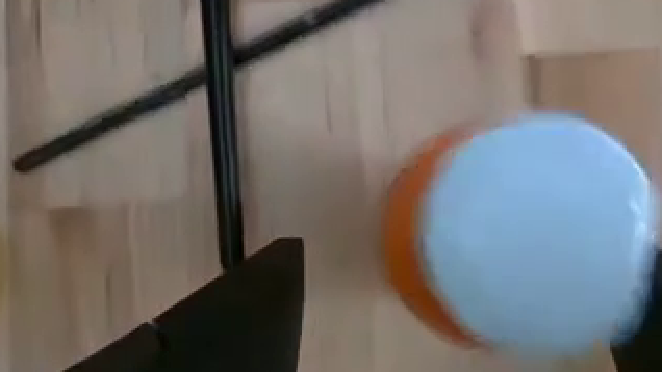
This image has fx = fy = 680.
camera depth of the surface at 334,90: 175 mm
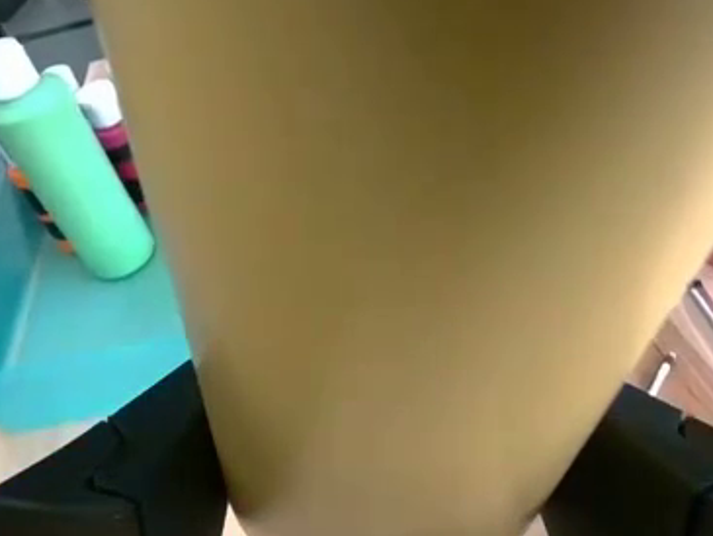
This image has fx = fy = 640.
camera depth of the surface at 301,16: 37 mm
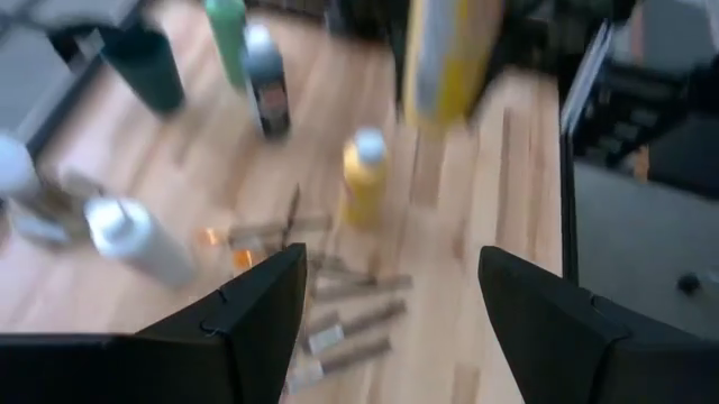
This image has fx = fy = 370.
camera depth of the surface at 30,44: 544 mm
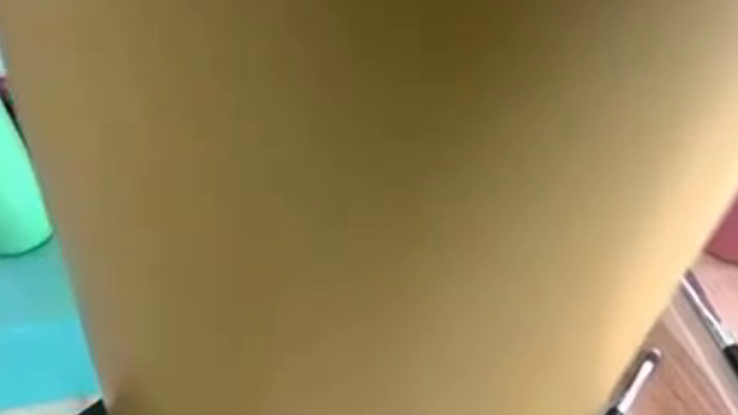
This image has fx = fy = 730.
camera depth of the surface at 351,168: 40 mm
